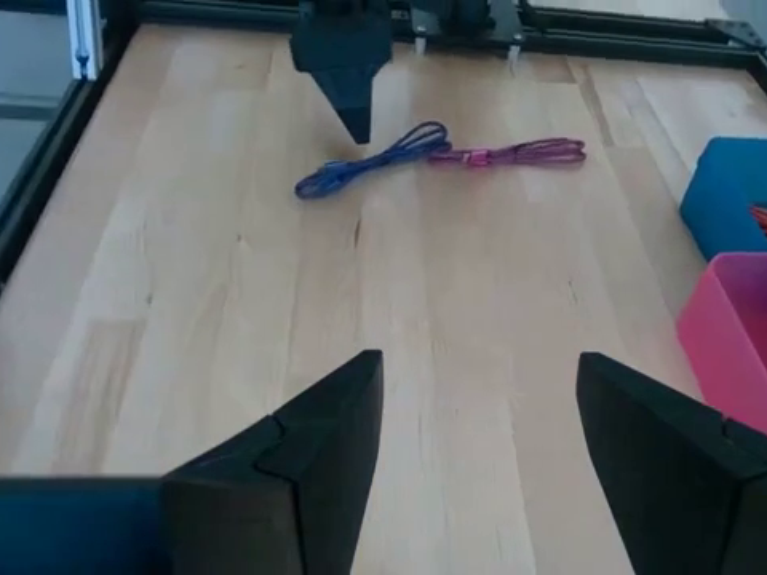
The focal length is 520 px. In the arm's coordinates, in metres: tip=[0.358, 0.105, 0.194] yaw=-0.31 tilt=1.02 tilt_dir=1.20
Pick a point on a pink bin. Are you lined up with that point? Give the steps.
Pink bin: pixel (743, 277)
Where the gripper would land if lowered vertically: (421, 558)
Gap right in the picture: about 0.219 m
Gap up in the picture: about 0.174 m
Picture right, in the arm's axes = (cos(yaw), sin(yaw)) = (cos(-0.31), sin(-0.31)) = (0.952, -0.305)
Picture up, in the arm's axes = (-sin(yaw), cos(yaw)) = (0.305, 0.952)
Move = gap right * picture right + gap up * picture up = 0.219 * (0.952, -0.305) + 0.174 * (0.305, 0.952) = (0.262, 0.099) m
Target = tip + move = (0.358, 0.105) + (0.262, 0.099) = (0.620, 0.204) m
Distance to move = sqrt(0.262^2 + 0.099^2) = 0.280 m
Lined up (within 0.02 m)? 0.280 >= 0.02, so no
